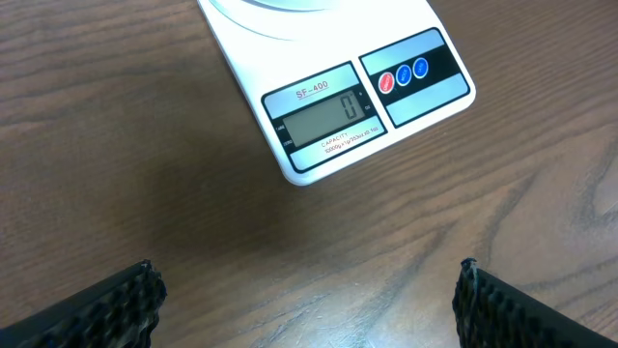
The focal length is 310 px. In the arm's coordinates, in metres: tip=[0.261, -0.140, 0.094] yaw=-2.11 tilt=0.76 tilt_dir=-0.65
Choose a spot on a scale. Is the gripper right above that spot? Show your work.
Scale: at (351, 72)
Spot straight below the gripper: (292, 278)
Error right in the picture ≈ 0.034 m
Error up in the picture ≈ 0.131 m
Picture right, in the arm's axes = (cos(yaw), sin(yaw)) = (cos(-2.11), sin(-2.11)) = (-0.513, -0.858)
Picture up, in the arm's axes = (-sin(yaw), cos(yaw)) = (0.858, -0.513)
Move = error right × picture right + error up × picture up = 0.034 × (-0.513, -0.858) + 0.131 × (0.858, -0.513) = (0.095, -0.096) m
Target = tip + move = (0.261, -0.140) + (0.095, -0.096) = (0.356, -0.236) m
Distance to move = √(0.095² + (-0.096)²) = 0.135 m
Lined up (within 0.02 m)? 0.135 ≥ 0.02, so no
